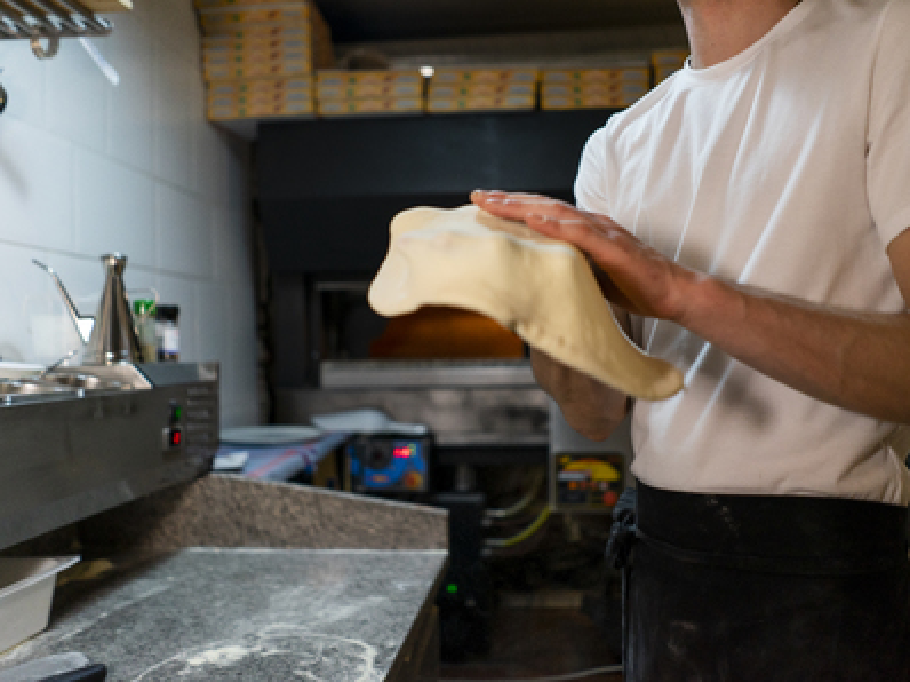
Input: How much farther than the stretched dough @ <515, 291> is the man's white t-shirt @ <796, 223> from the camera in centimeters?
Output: 18.9 cm
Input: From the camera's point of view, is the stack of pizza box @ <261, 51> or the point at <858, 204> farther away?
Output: the stack of pizza box @ <261, 51>
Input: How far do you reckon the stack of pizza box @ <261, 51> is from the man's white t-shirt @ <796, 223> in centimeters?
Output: 225.2 cm
